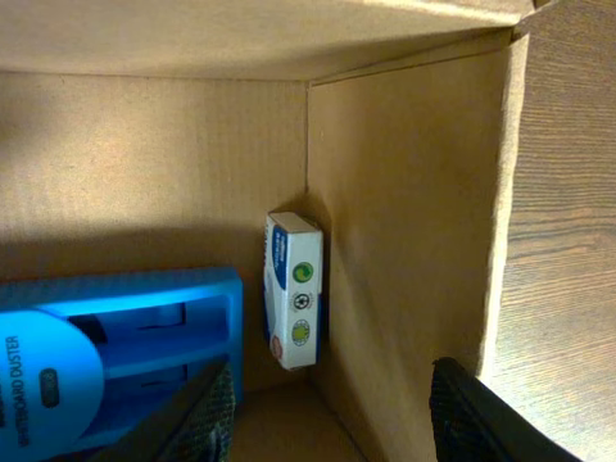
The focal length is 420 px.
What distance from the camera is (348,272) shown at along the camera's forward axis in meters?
0.14

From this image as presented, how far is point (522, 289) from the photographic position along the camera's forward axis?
0.23 meters

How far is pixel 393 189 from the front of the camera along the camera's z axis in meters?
0.11

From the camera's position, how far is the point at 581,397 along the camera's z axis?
28.4 cm

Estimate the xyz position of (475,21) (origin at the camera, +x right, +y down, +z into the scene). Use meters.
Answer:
(0.027, -0.034, 0.066)

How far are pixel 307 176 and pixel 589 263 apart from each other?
203 millimetres

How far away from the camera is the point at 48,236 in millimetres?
143

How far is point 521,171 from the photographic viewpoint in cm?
21.2

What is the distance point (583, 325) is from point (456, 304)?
235mm

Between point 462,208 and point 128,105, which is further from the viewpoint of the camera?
point 128,105

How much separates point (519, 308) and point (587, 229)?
0.218 feet

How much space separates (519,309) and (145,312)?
0.666 feet

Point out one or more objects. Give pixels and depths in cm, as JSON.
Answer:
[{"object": "small white packet", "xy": [294, 289], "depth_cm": 14.4}, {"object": "blue duster", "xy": [41, 372], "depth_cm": 12.5}]

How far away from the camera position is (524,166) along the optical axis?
0.21 m

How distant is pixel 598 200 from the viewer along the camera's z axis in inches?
9.45

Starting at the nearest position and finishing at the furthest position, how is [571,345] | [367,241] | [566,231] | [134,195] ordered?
[367,241] < [134,195] < [566,231] < [571,345]

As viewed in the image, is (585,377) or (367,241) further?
(585,377)

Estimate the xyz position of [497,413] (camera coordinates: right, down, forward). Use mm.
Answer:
(31, 30, 65)
